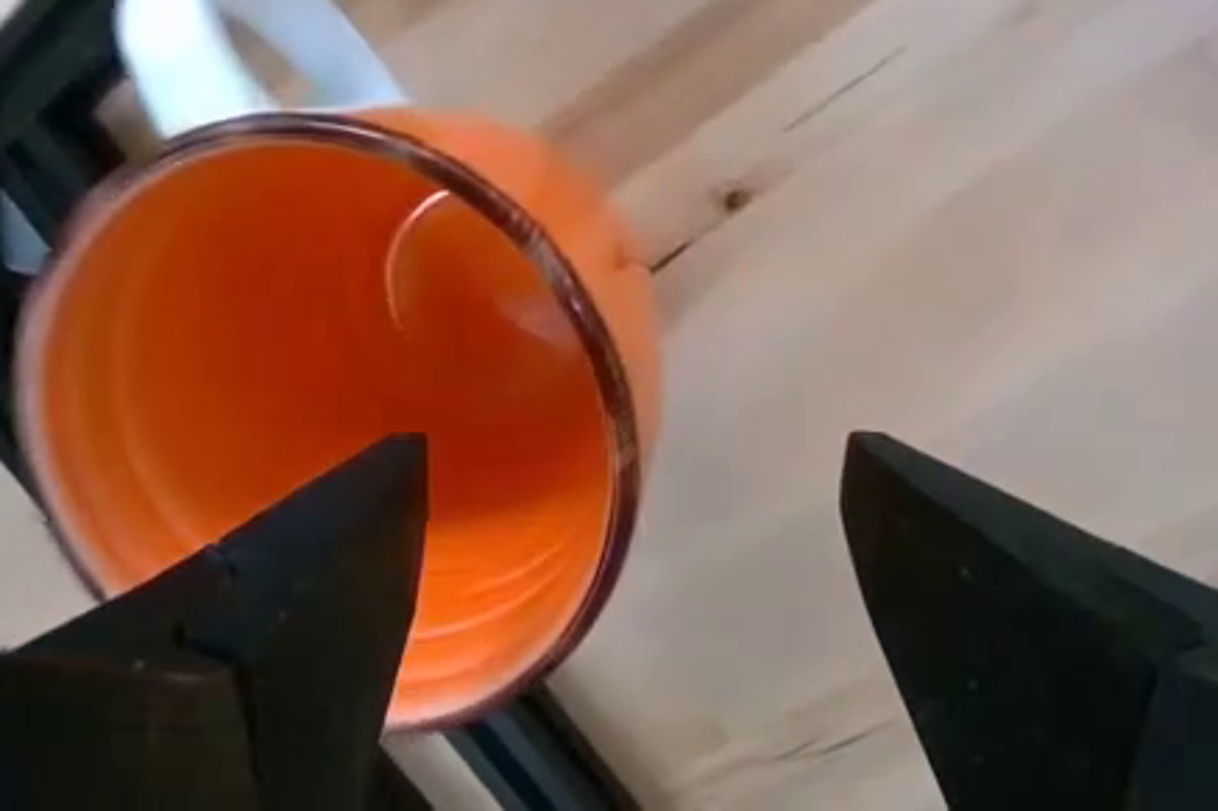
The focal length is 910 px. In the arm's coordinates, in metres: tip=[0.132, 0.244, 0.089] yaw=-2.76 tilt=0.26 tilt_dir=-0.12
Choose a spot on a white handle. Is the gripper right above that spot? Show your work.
White handle: pixel (216, 45)
Where the gripper would land: (650, 474)
Error right in the picture ≈ -0.063 m
Error up in the picture ≈ 0.053 m
Picture right, in the arm's axes = (cos(yaw), sin(yaw)) = (cos(-2.76), sin(-2.76)) = (-0.928, -0.372)
Picture up, in the arm's axes = (-sin(yaw), cos(yaw)) = (0.372, -0.928)
Move = error right × picture right + error up × picture up = -0.063 × (-0.928, -0.372) + 0.053 × (0.372, -0.928) = (0.078, -0.026) m
New position = tip + move = (0.132, 0.244) + (0.078, -0.026) = (0.210, 0.218) m
Distance to move = √(0.078² + (-0.026)²) = 0.082 m
Lined up (within 0.02 m)? 0.082 ≥ 0.02, so no
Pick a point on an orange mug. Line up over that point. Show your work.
Orange mug: pixel (338, 408)
Where the gripper would land: (650, 474)
Error right in the picture ≈ -0.077 m
Error up in the picture ≈ -0.019 m (measured in the arm's xy plane; from this camera angle, the point appears above the landing spot)
Picture right, in the arm's axes = (cos(yaw), sin(yaw)) = (cos(-2.76), sin(-2.76)) = (-0.928, -0.372)
Picture up, in the arm's axes = (-sin(yaw), cos(yaw)) = (0.372, -0.928)
Move = error right × picture right + error up × picture up = -0.077 × (-0.928, -0.372) + (-0.019) × (0.372, -0.928) = (0.064, 0.046) m
New position = tip + move = (0.132, 0.244) + (0.064, 0.046) = (0.196, 0.290) m
Distance to move = √(0.064² + 0.046²) = 0.079 m
Lined up already (within 0.02 m)? 0.079 ≥ 0.02, so no
